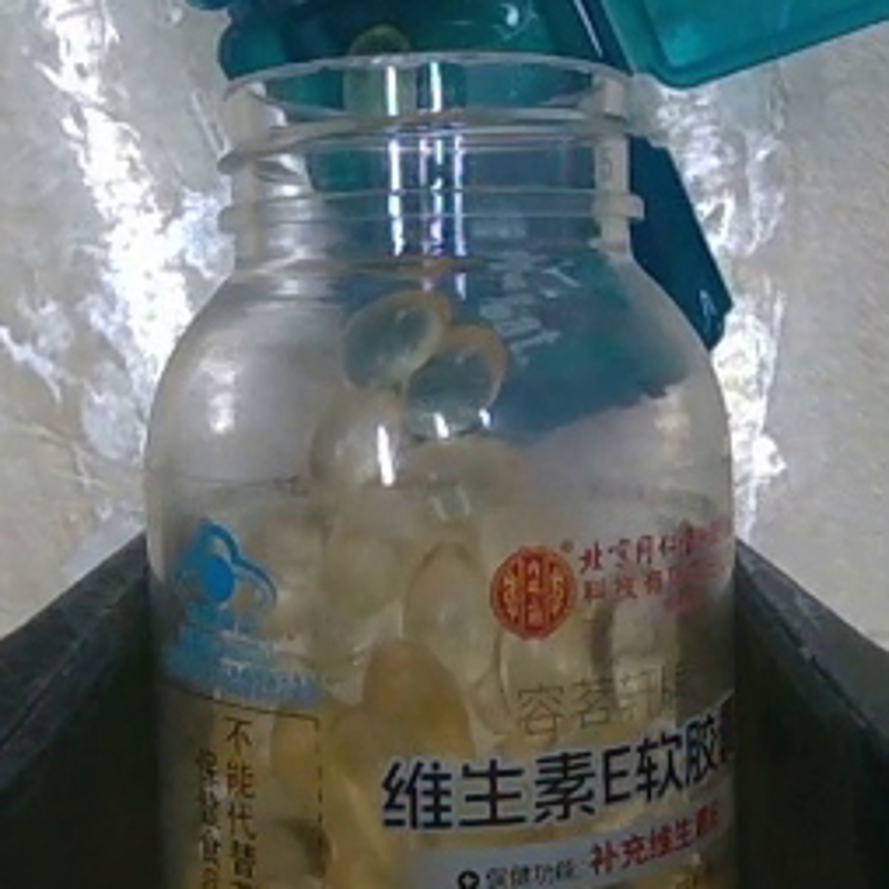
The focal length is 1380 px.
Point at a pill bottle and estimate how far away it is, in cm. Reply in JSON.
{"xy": [442, 460], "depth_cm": 9.8}
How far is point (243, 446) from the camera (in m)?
0.103
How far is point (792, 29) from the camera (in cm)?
13.7
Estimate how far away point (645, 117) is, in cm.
17.2
